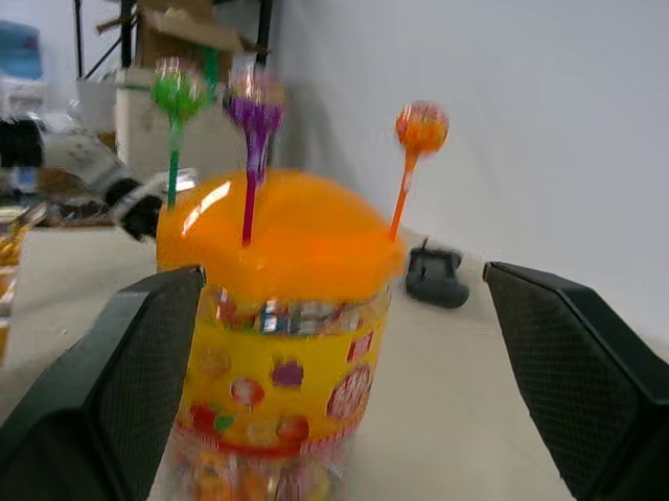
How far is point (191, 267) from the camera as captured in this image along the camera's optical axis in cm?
10.0

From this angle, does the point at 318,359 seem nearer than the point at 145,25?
Yes

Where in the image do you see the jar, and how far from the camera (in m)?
(281, 346), 0.191 m

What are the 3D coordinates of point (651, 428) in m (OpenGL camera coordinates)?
(0.044, -0.025, -0.055)

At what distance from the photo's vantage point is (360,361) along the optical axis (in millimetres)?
217

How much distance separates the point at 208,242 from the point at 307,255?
4.5 cm

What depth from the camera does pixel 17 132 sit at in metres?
0.40

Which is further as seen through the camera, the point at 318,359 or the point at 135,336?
the point at 318,359

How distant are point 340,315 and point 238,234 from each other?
6.1cm

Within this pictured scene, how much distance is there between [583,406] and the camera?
0.214 ft

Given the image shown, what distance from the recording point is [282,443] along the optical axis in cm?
21.6

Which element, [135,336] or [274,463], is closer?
[135,336]

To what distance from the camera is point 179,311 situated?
0.280 ft

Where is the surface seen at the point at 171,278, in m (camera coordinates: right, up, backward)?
(-0.033, -0.006, -0.088)

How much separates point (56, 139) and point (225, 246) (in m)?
0.35

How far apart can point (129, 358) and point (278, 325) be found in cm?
12.6

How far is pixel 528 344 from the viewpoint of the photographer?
0.269 feet

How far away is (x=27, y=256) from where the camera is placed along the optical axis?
0.62 metres
